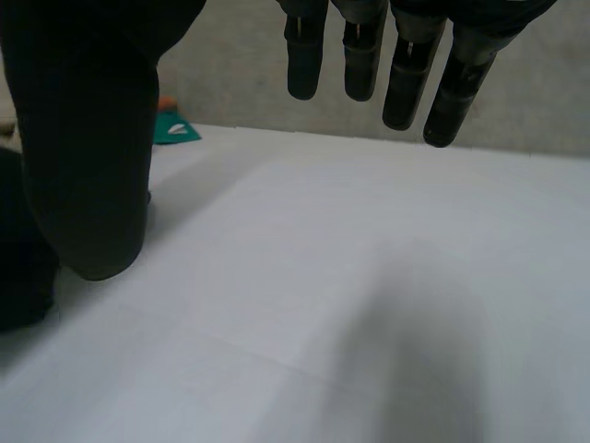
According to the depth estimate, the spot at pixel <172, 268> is 36.3 cm from the camera.
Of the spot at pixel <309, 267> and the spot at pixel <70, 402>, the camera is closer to the spot at pixel <70, 402>.
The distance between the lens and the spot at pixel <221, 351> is 27.0 cm.
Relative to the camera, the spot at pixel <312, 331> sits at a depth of 28.1 cm.
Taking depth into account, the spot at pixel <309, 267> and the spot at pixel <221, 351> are 12.0 cm apart.
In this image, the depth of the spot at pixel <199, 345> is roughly 27.5 cm.
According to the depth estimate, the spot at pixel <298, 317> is 29.6 cm from the camera.
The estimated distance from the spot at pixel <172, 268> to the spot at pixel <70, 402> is 14.7 cm.
